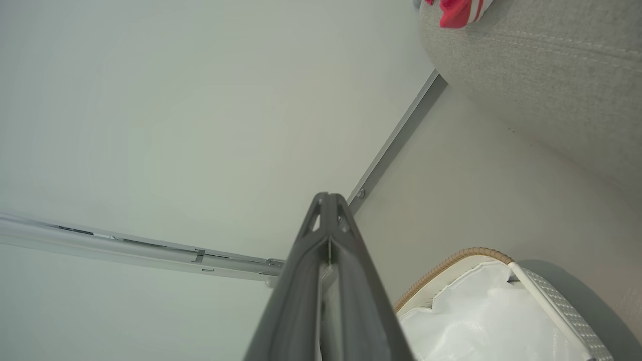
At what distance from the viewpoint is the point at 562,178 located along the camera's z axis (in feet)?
1.156

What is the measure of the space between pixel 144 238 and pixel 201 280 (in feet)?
0.732

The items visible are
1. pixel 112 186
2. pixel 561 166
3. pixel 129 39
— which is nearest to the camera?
pixel 561 166

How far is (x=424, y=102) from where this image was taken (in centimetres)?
67.5

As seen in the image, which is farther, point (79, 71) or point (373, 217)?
point (373, 217)

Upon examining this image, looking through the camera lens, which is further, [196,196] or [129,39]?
[196,196]

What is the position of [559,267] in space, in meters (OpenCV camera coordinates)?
(0.333, 0.095, 0.327)

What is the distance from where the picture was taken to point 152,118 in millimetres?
584

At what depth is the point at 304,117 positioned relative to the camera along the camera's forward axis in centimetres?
65.1

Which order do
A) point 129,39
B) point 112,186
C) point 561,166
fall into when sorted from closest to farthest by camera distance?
point 561,166
point 129,39
point 112,186

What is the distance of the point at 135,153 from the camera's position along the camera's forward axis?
0.621 metres

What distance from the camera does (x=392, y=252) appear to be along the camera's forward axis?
66.5cm

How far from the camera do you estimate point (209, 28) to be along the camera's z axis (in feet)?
1.662

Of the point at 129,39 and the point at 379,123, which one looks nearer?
the point at 129,39

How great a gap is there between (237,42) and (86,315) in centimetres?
85.9

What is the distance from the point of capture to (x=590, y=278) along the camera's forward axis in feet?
0.957

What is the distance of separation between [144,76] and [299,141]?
381mm

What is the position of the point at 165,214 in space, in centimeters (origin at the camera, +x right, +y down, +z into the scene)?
(-47.2, 4.7, 73.8)

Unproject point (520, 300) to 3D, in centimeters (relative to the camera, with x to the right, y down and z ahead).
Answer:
(28.4, 14.4, 33.9)

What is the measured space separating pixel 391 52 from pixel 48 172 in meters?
0.911

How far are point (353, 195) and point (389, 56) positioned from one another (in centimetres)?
41.3

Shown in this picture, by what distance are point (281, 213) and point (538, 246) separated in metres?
0.653

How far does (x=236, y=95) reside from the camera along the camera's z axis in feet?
1.944
